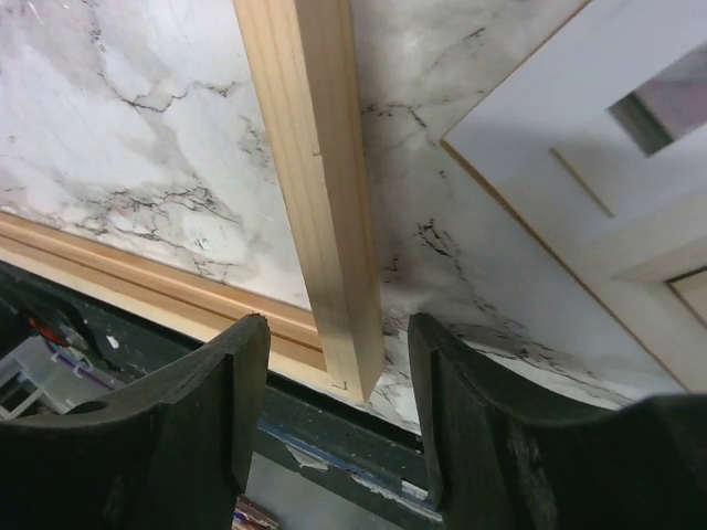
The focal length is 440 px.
Camera distance of point (425, 372)? Answer: 4.9 inches
Which is farther away in this picture, point (478, 463) or point (149, 192)? Answer: Point (149, 192)
At what distance from the camera does point (669, 231) appear? Answer: 3.4 inches
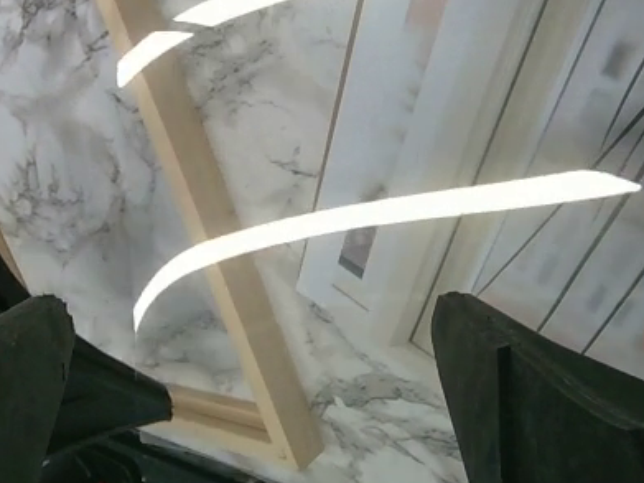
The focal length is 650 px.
Camera distance of point (606, 440)? Answer: 3.0 inches
Which is farther away in this picture, point (606, 310) or point (292, 159)? Answer: Point (292, 159)
At what distance from the camera does point (358, 101) appear? Answer: 9.0 inches
